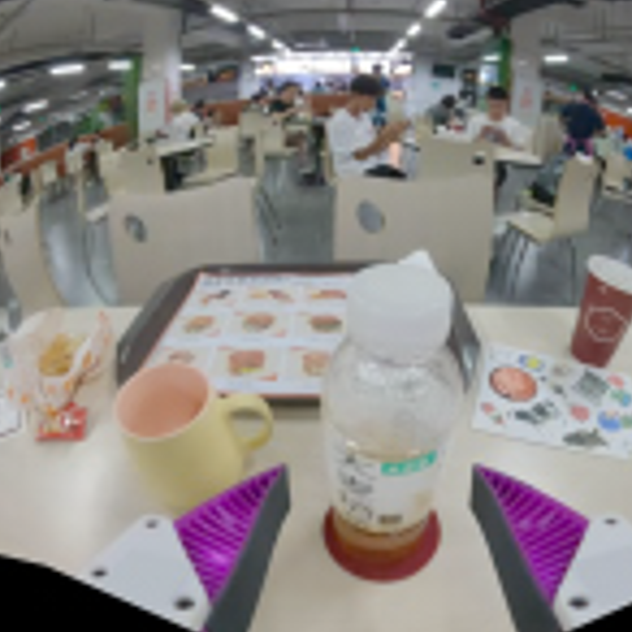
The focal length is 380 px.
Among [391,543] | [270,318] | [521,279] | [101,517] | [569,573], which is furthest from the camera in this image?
[521,279]

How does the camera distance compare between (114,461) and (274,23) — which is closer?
(114,461)

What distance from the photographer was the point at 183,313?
1.719 ft

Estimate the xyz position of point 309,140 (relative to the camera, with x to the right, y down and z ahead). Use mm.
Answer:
(-149, -2153, 4322)

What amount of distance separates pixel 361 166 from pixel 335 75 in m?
5.51

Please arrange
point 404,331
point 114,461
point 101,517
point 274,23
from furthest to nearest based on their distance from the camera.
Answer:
point 274,23 > point 114,461 > point 101,517 > point 404,331

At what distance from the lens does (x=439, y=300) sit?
135mm

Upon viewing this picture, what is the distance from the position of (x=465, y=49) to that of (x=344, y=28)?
2.48 metres

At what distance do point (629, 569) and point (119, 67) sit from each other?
27.257 ft

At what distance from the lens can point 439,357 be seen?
154 mm

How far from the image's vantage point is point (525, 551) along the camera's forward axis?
0.08m

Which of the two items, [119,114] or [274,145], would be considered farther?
[119,114]

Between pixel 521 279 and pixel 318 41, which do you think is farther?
pixel 318 41

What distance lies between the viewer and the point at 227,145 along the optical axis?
3.04 metres

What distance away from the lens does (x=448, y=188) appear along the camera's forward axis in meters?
0.71

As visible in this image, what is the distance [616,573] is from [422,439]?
9.9 centimetres

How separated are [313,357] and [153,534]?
0.34 m

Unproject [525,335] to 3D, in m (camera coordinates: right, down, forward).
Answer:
(0.276, 0.024, 0.447)

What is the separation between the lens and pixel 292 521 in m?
0.27

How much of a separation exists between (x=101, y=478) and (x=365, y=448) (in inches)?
11.53

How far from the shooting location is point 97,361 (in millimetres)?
405

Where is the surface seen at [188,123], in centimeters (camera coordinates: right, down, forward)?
(-172.8, -243.6, 418.6)

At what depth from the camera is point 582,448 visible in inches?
11.24
